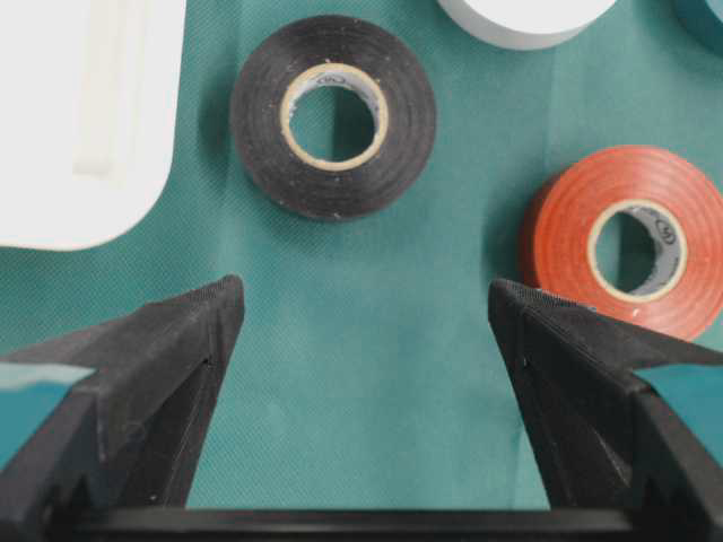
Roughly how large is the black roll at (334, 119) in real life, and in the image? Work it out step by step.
Actual size ≈ 6.9 cm
Edges: (288, 26), (379, 208)
Apparent size = √((379 − 288)² + (208 − 26)²) = 203 px
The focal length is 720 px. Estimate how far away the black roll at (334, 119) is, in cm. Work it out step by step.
Distance from the camera = focal length × actual size ÷ apparent size = 720 × 6.9 ÷ 203 = 24.5 cm
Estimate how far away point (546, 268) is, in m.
0.250
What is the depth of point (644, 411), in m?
0.091
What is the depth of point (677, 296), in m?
0.253
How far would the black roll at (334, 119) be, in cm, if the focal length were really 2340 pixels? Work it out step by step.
Distance from the camera = focal length × actual size ÷ apparent size = 2340 × 6.9 ÷ 203 = 79.5 cm
